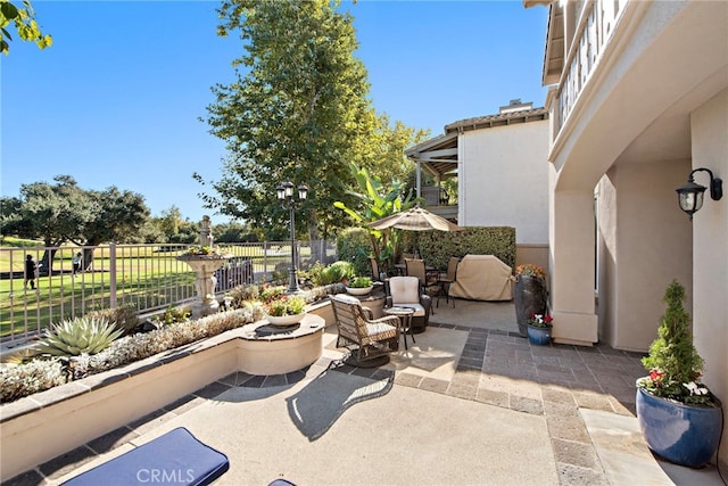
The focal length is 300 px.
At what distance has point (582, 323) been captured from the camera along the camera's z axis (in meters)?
5.92

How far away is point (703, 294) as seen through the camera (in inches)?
126

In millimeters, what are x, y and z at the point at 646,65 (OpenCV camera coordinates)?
(2204, -1384, 2373)

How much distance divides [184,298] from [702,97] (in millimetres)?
8566

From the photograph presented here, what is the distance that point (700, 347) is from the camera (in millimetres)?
3248

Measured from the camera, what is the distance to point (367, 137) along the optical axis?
1627cm

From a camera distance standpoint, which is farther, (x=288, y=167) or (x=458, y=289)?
(x=288, y=167)

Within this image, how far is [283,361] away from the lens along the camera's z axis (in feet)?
15.6

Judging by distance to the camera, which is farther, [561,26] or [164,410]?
[561,26]

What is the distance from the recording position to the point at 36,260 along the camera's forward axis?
13.1 feet

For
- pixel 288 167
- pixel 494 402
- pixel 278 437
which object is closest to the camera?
pixel 278 437

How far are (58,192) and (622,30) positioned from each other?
4141 cm

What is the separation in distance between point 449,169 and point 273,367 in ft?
60.4

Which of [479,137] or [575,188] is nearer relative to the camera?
[575,188]

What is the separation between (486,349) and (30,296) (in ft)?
49.0

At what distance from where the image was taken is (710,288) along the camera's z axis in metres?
3.08

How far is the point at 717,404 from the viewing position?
279cm

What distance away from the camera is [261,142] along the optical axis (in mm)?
13859

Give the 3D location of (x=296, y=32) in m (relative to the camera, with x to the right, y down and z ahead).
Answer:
(-2.92, -9.09, 13.14)

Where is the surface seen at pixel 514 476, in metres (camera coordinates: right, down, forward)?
(1.31, 2.02, 2.64)

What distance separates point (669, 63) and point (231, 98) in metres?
15.7

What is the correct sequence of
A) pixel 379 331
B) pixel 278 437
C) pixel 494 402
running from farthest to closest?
pixel 379 331
pixel 494 402
pixel 278 437

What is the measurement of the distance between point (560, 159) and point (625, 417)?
4.17 meters
